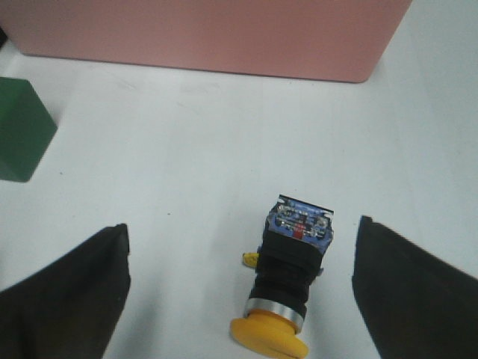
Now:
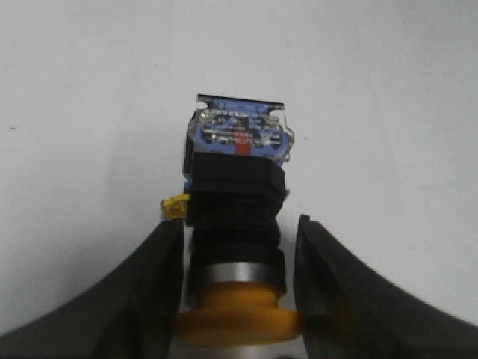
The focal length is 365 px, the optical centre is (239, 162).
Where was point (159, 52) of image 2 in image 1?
[255, 159]
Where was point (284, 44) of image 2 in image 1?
[342, 150]
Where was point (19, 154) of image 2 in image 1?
[173, 228]
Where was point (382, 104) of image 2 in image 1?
[416, 197]
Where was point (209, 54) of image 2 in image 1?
[288, 160]
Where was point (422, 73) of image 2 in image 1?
[453, 172]
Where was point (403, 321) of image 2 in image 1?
on the gripper
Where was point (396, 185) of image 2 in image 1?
hidden
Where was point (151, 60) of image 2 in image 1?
[250, 165]
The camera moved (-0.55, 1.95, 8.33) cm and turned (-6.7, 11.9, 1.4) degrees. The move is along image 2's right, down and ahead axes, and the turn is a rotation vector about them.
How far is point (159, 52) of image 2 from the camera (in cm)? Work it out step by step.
Match in image 1: (255, 159)
Lens distortion: small
With the camera's turn undone = (255, 159) rotated by (6.7, -11.9, -1.4) degrees = (178, 116)
Shift in y = 116 − 52 = 64 px
Pixels from centre = 116 − 162 = -46 px
Depth = (focal length × move down − pixels from centre × move ahead) / shift = (365 × 1.95 − (-46) × 8.33) / 64 = (711.75 − (-383.18)) / 64 = 1094.93 / 64 = 17.1 cm
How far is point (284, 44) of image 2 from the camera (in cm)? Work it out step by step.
Match in image 1: (342, 150)
Lens distortion: small
With the camera's turn undone = (342, 150) rotated by (6.7, -11.9, -1.4) degrees = (263, 106)
Shift in y = 106 − 44 = 62 px
Pixels from centre = 106 − 162 = -56 px
Depth = (focal length × move down − pixels from centre × move ahead) / shift = (365 × 1.95 − (-56) × 8.33) / 62 = (711.75 − (-466.48)) / 62 = 1178.23 / 62 = 19.0 cm
